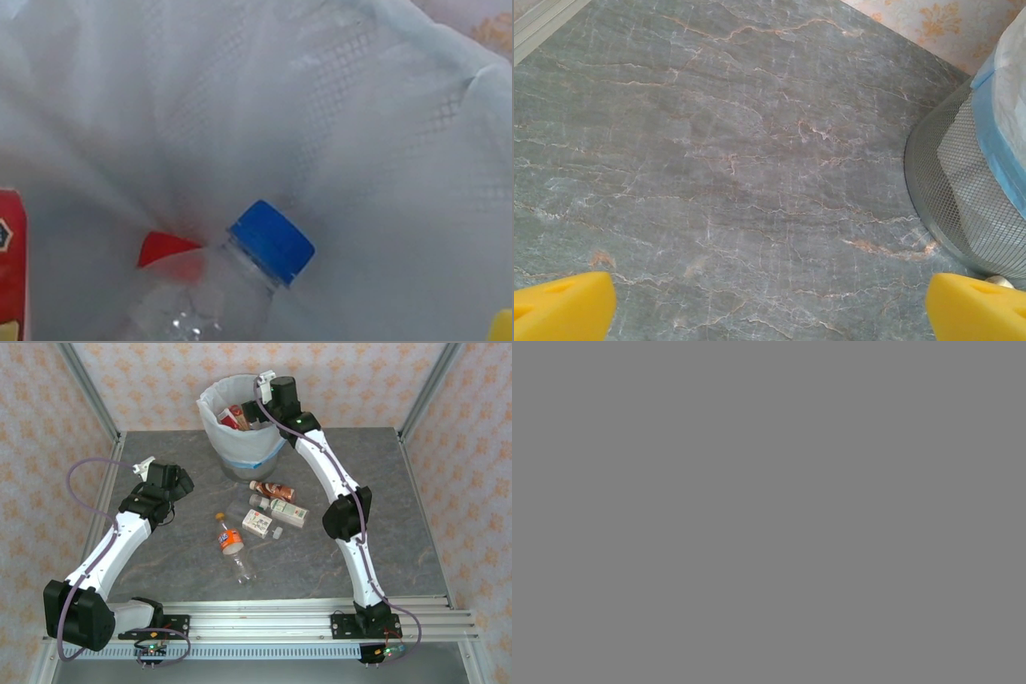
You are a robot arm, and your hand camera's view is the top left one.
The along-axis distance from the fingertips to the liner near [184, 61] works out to 13 cm.
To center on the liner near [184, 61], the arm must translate left.
